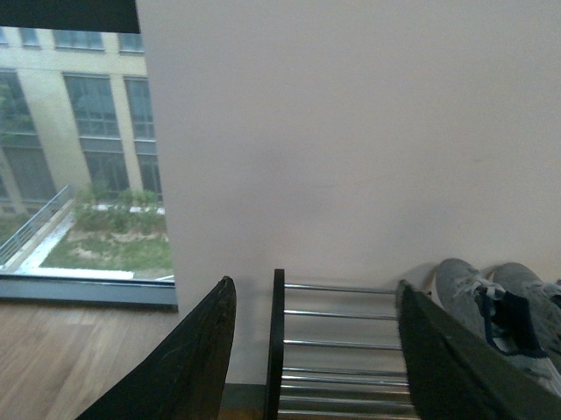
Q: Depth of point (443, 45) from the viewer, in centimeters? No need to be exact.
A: 44 centimeters
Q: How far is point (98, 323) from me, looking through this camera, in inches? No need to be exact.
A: 42 inches
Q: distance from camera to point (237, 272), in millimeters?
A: 628 millimeters
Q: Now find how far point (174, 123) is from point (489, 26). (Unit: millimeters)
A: 428 millimeters
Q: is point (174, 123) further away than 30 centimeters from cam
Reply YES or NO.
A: YES
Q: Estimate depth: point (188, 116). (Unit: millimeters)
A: 493 millimeters
